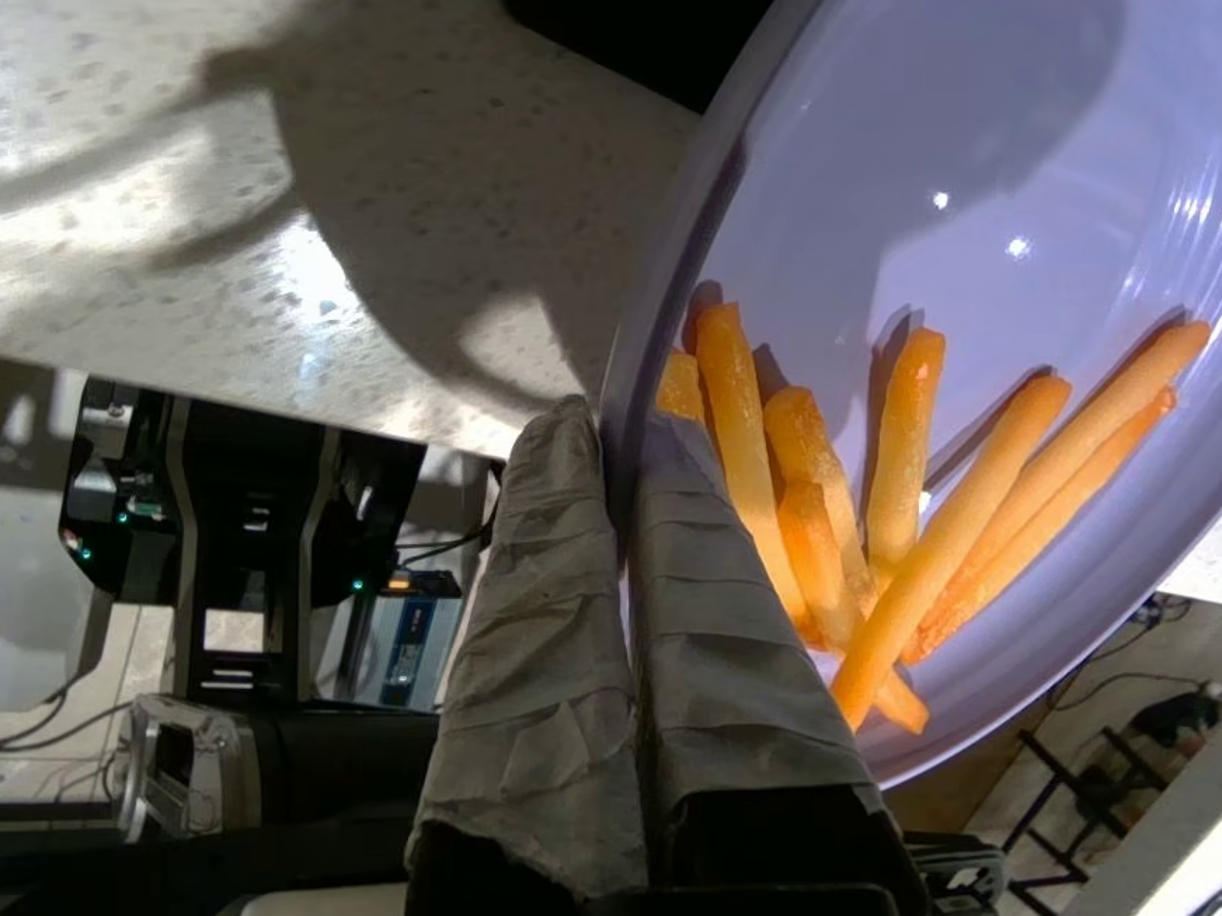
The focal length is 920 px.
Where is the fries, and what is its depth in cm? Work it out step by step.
Pixel: (885, 495)
Opposite edges: (879, 592), (919, 327)
Size in pixels = √((919 − 879)² + (592 − 327)²) = 268 px
Actual size ≈ 5.0 cm
Distance = focal length × actual size ÷ size in pixels = 920 × 5.0 ÷ 268 = 17.2 cm
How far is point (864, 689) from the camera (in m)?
0.171
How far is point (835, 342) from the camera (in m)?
0.155
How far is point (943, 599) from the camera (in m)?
0.187
